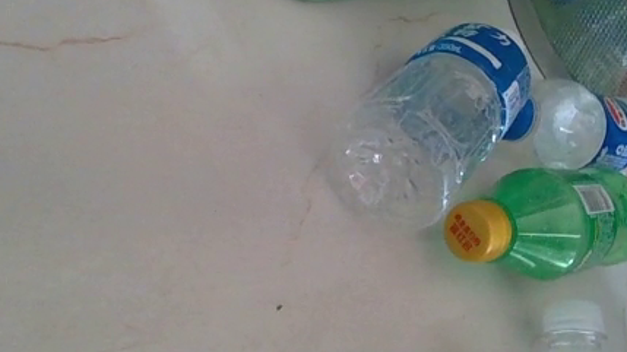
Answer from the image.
<question>Which way should the yellow-capped green bottle near (550, 224) slide to get farther from the centre of the photo, right or left?</question>
<answer>Right</answer>
<question>Answer true or false: the yellow cap near (478, 230) would be the longer one if set beside the yellow-capped green bottle near (550, 224).</question>
<answer>False</answer>
<question>If a gripper can open just wide enough to grasp the yellow cap near (478, 230), can it open wide enough to grasp the yellow-capped green bottle near (550, 224)?</question>
<answer>No</answer>
